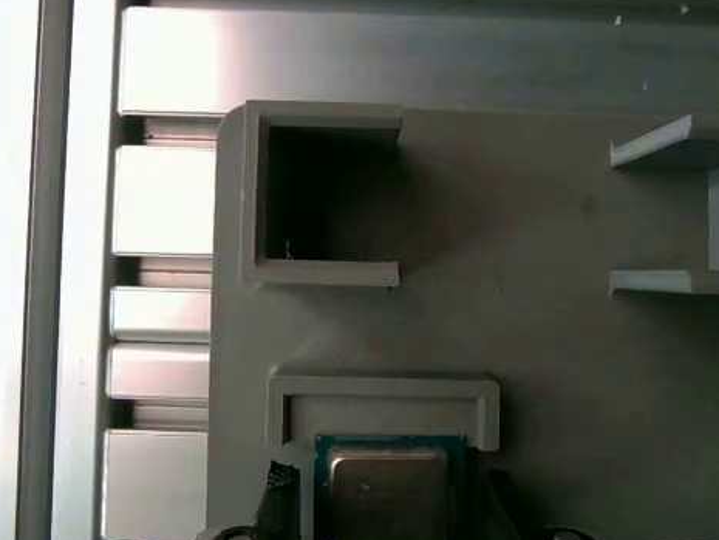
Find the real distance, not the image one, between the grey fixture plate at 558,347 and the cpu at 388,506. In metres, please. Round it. 0.06 m
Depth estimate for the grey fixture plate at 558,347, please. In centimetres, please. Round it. 17 cm
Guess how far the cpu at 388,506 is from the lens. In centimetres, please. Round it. 15 cm
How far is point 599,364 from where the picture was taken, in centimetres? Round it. 17 cm
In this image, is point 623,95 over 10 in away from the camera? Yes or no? no
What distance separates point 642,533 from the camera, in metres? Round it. 0.17 m
